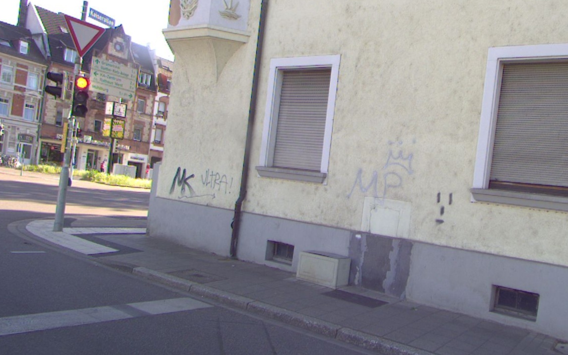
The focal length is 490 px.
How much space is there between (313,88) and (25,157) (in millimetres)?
57632

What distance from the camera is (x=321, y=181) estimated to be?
8.12 metres

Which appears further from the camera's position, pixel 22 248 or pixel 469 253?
pixel 22 248

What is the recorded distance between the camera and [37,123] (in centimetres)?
5903

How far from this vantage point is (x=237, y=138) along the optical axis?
9.55m

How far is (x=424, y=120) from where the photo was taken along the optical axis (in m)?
7.06

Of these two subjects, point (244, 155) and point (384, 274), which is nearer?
point (384, 274)

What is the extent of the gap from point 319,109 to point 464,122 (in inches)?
105

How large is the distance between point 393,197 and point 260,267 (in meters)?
2.72

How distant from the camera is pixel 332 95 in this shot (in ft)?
26.9

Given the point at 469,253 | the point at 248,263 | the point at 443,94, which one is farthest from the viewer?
the point at 248,263

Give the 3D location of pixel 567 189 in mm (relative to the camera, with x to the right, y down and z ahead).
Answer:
(3689, 149, 5946)

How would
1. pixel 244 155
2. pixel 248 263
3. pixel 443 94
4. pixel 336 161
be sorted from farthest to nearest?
1. pixel 244 155
2. pixel 248 263
3. pixel 336 161
4. pixel 443 94

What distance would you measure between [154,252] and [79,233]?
2.47 m

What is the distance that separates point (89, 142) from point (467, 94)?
6022 centimetres

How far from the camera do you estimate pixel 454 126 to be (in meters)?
6.79

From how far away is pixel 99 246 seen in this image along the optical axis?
9.62m

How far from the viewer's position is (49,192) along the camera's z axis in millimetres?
21735

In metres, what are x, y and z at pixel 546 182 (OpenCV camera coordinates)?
(3.46, 0.06, 6.06)

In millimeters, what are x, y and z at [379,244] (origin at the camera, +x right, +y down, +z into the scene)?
(1453, 977, 7316)

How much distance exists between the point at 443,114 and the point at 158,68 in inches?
2749

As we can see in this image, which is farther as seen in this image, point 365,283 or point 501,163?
point 365,283

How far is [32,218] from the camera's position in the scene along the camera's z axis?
1308 cm
